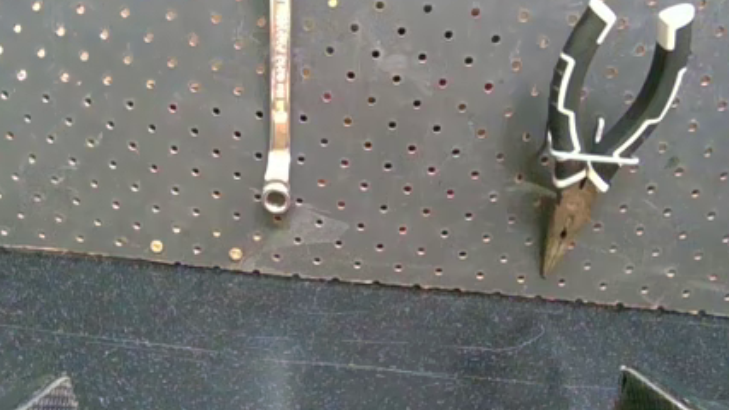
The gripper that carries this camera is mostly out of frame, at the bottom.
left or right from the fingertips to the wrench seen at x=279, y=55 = left
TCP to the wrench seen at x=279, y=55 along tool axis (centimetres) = 23.7
